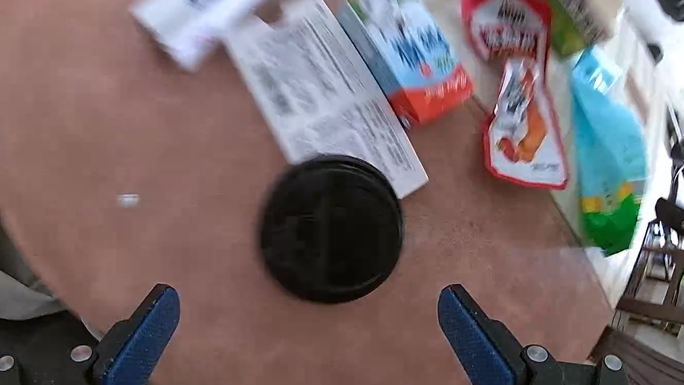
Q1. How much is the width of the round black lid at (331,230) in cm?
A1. 9.0 centimeters

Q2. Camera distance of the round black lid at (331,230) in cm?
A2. 19.2 centimeters

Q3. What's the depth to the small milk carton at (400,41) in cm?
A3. 18.3 centimeters

